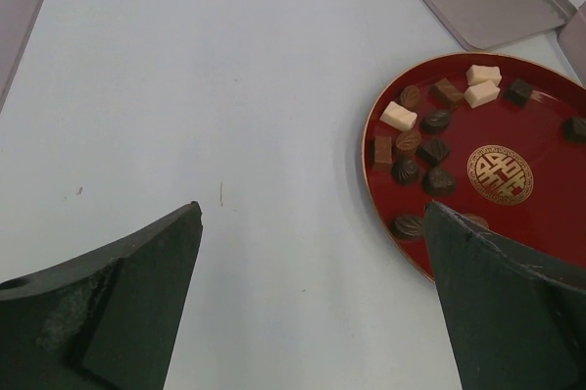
If the robot picked up the red plate near (577, 180), which horizontal direction would it need to carry it to reach the cream-white chocolate near (396, 115)?
left

The cream-white chocolate near (396, 115) is fixed in place; which horizontal direction should the dark chocolate near (579, 129) be shifted to reach it?
left

In the direction the gripper is pointing, would moving 11 cm leave the fingertips short of the cream-white chocolate near (396, 115)? (yes/no)
yes

